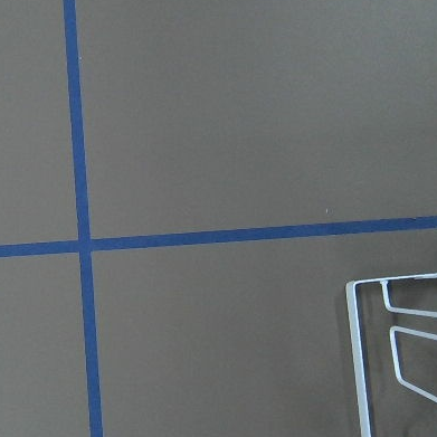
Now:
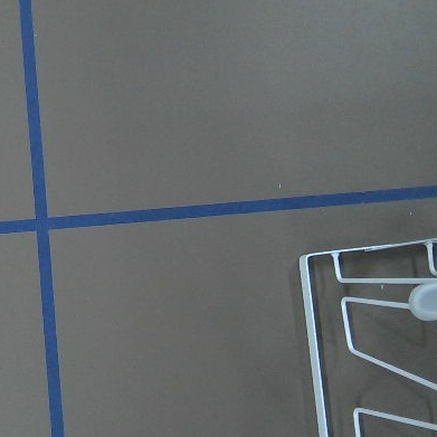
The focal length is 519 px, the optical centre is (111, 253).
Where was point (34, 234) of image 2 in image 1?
[76, 255]
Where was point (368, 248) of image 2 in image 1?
[418, 276]
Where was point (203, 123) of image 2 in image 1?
[249, 146]
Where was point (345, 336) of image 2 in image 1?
[393, 366]
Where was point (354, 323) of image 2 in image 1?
[403, 352]
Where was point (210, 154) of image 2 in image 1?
[255, 177]
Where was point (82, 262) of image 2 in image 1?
[124, 284]
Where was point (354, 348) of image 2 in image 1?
[402, 378]
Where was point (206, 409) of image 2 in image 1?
[247, 436]
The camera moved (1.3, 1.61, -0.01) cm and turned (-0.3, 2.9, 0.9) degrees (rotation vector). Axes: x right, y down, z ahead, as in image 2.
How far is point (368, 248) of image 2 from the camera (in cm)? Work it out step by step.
Match in image 1: (418, 276)
Lens distortion: small
With the camera's turn undone = (418, 276) rotated by (0.3, -2.9, -0.9) degrees = (384, 268)
Parallax in y = 268 - 248 = 20 px
Pixels from centre = 268 - 253 = 15 px
Depth = (focal length * move down - pixels from centre * move ahead) / parallax = (519 * 1.61 - 15 * (-0.01)) / 20 = (835.59 - (-0.15)) / 20 = 835.74 / 20 = 41.8 cm
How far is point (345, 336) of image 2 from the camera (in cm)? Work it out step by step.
Match in image 1: (393, 366)
Lens distortion: small
With the camera's turn undone = (393, 366) rotated by (0.3, -2.9, -0.9) degrees = (361, 356)
Parallax in y = 356 - 336 = 20 px
Pixels from centre = 356 - 253 = 103 px
Depth = (focal length * move down - pixels from centre * move ahead) / parallax = (519 * 1.61 - 103 * (-0.01)) / 20 = (835.59 - (-1.03)) / 20 = 836.62 / 20 = 41.8 cm
